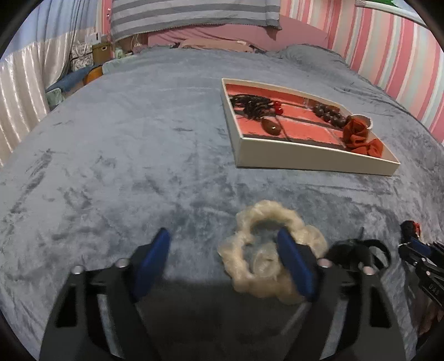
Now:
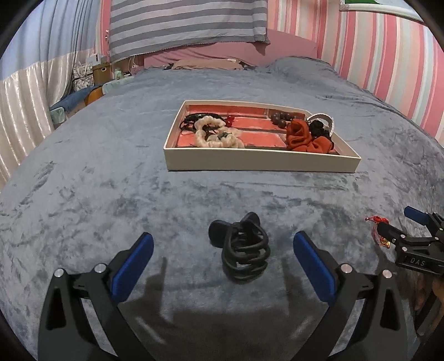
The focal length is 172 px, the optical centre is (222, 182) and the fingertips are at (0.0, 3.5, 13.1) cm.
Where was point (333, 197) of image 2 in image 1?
[387, 202]
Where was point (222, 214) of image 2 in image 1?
[318, 226]
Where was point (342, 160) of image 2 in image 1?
[389, 165]
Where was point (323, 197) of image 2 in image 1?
[382, 202]
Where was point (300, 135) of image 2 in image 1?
[362, 135]
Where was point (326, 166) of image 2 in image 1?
[378, 169]
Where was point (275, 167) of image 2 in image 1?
[343, 168]
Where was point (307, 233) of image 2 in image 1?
[381, 240]
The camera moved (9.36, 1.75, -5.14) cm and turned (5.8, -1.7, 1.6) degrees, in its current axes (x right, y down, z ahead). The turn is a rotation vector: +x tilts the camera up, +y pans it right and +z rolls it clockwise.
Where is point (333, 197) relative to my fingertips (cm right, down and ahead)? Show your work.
Same point in image 1: (387, 202)
Lens distortion: too large to triangulate
Estimated depth: about 20.2 cm
Right of the camera: about 15.4 cm
Down from the camera: about 2.2 cm
Offset = (right, down, depth) - fingertips = (15.4, 2.2, 20.2) - (0.0, 3.5, 13.1) = (15.4, -1.3, 7.1) cm
Between the fingers? no
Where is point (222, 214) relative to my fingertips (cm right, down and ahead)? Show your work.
Same point in image 1: (318, 226)
Lens distortion: too large to triangulate
Estimated depth: about 17.8 cm
Right of the camera = (x - centre x) * depth / focal length = (222 - 222) * 17.8 / 172 = 0.0 cm
Down from the camera = (y - centre y) * depth / focal length = (214 - 182) * 17.8 / 172 = 3.3 cm
Offset = (right, down, depth) - fingertips = (0.0, 3.3, 17.8) - (0.0, 3.5, 13.1) = (0.0, -0.2, 4.7) cm
Between the fingers? no
